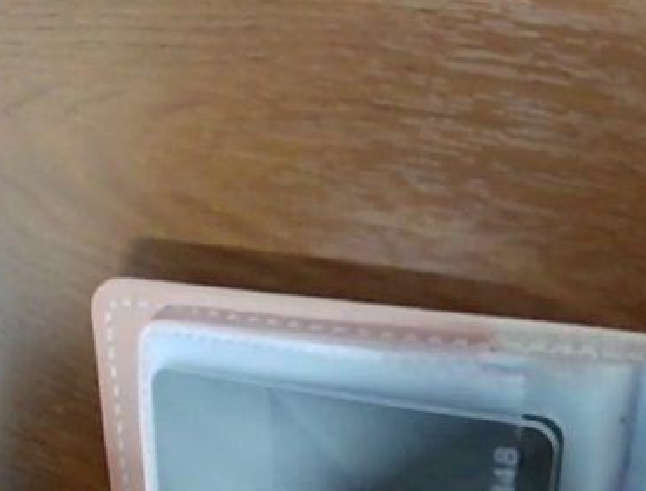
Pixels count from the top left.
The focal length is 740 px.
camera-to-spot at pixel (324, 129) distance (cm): 9.7
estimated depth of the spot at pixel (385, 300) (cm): 9.5
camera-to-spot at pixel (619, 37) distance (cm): 8.0
